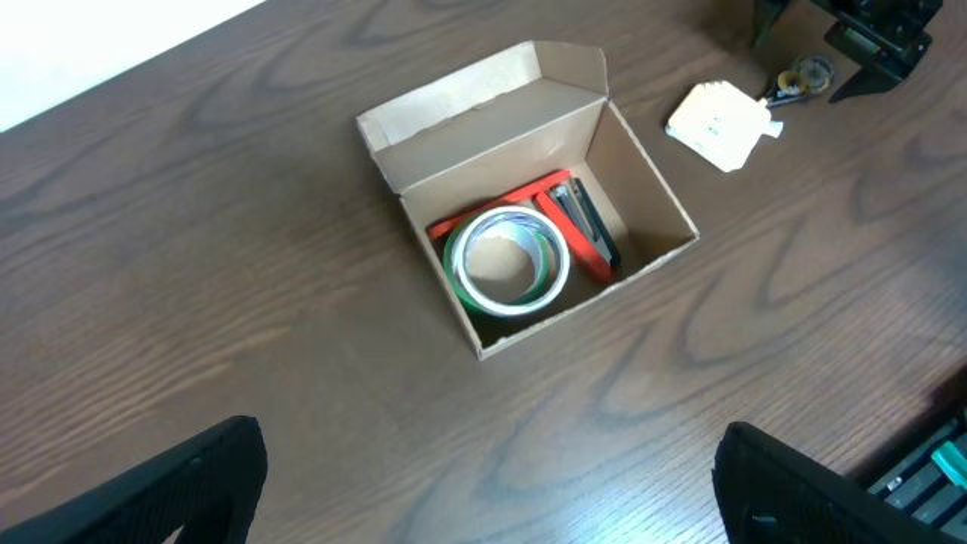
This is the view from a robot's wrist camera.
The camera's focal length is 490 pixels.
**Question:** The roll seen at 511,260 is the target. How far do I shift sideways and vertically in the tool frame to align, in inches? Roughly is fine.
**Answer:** Shift 1 in to the right and 5 in down.

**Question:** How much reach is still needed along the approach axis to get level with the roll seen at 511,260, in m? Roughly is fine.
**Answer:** Approximately 0.36 m.

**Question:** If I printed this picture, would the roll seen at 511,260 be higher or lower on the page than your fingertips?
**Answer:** The roll seen at 511,260 is higher in the picture.

